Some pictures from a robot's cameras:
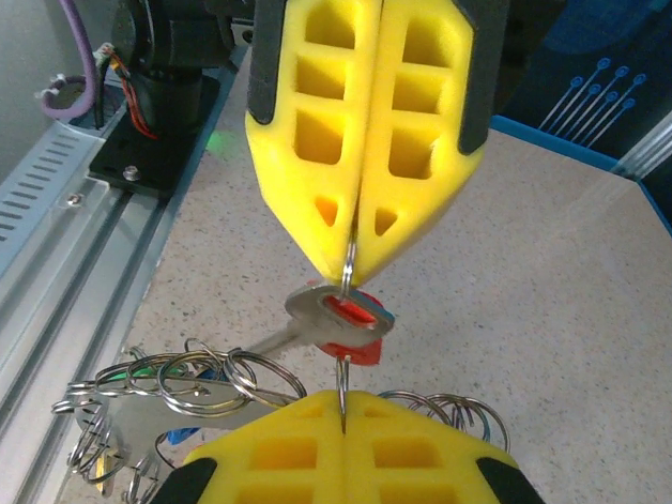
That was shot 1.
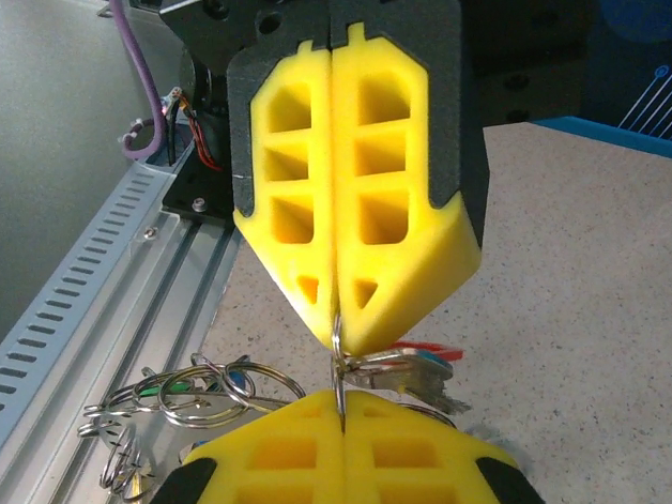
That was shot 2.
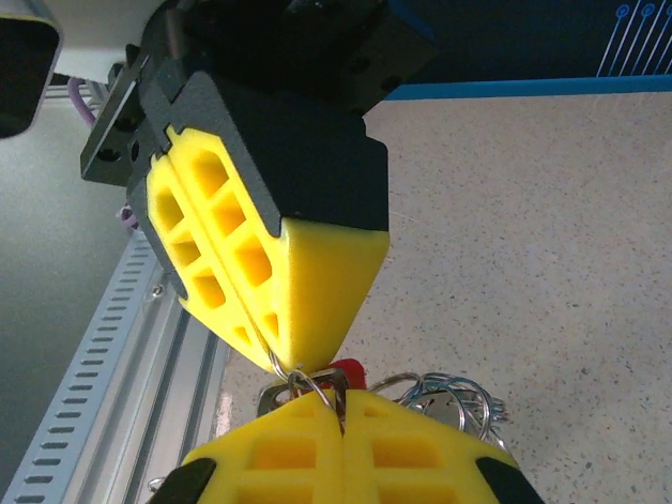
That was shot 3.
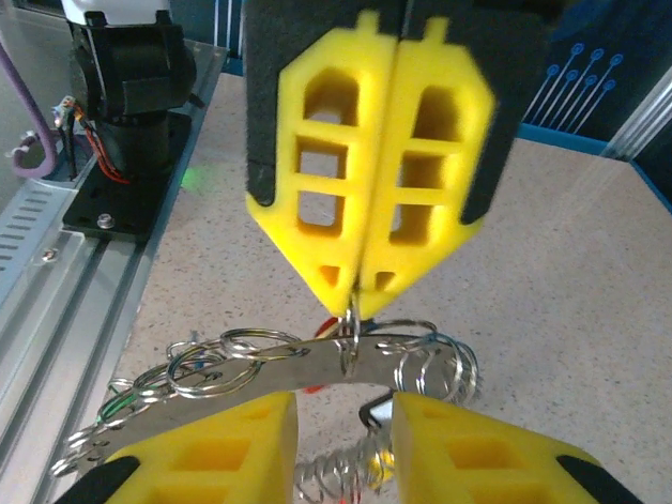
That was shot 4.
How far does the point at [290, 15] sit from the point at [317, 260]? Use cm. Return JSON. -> {"answer_cm": 4.7}
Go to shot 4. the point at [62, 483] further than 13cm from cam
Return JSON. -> {"answer": true}
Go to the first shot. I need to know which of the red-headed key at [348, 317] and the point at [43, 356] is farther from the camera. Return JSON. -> {"answer": "point at [43, 356]"}
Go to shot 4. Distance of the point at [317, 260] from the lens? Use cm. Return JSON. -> {"answer_cm": 9.2}
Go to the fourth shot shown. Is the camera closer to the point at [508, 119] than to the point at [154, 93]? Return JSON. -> {"answer": true}
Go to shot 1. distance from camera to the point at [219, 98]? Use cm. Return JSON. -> {"answer_cm": 48.6}
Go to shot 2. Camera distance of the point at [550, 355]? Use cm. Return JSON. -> {"answer_cm": 36.0}
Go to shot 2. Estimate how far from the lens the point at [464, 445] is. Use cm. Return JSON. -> {"answer_cm": 6.5}
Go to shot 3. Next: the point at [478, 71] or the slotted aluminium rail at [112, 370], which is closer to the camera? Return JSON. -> {"answer": "slotted aluminium rail at [112, 370]"}
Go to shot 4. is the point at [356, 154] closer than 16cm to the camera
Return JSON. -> {"answer": true}
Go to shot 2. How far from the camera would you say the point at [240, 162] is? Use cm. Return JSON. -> {"answer_cm": 9.5}
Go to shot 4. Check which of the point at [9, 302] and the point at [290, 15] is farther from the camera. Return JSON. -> {"answer": "point at [9, 302]"}
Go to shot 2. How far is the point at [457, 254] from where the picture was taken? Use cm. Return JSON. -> {"answer_cm": 8.5}
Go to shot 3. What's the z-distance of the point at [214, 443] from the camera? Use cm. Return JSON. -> {"answer_cm": 6.8}
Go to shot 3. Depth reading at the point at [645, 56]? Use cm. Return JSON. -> {"answer_cm": 66.8}
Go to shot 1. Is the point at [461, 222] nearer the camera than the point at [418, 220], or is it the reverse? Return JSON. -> {"answer": "point at [418, 220]"}
